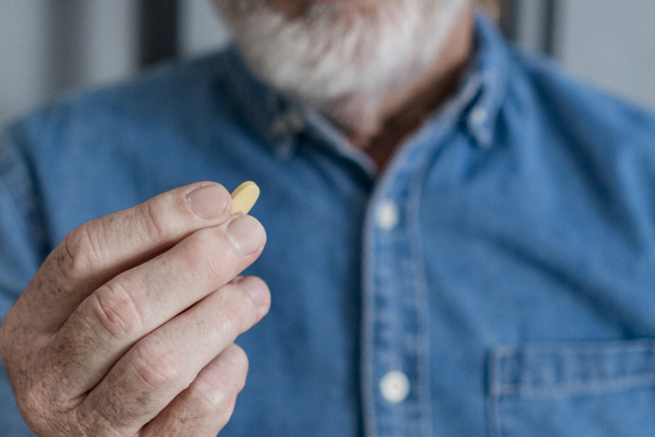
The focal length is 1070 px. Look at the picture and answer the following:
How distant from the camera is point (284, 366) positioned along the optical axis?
0.73 m

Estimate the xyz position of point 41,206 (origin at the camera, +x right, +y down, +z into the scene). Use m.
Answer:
(-0.20, -0.01, 0.77)

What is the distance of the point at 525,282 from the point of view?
773 mm

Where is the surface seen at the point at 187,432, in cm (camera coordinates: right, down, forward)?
(-5, 8, 42)

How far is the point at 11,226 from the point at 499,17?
2.23 ft

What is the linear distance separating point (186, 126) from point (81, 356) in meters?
0.42

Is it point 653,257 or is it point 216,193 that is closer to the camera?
point 216,193

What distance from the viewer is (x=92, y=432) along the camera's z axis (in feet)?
1.38

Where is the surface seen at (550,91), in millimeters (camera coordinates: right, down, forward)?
(179, -102, 860)

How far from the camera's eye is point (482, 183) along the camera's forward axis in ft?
2.60

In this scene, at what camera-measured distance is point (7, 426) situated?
0.69 m

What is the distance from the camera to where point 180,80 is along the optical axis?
839mm

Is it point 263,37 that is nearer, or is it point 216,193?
point 216,193

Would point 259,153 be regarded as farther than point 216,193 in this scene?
Yes

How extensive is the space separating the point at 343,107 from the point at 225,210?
1.28 ft

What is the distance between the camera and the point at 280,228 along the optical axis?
76cm

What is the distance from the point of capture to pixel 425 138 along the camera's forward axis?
772mm

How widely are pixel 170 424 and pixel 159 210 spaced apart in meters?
0.09

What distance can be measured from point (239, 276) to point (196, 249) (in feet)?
0.26

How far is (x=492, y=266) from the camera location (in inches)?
30.5

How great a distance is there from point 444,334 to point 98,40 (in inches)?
27.6
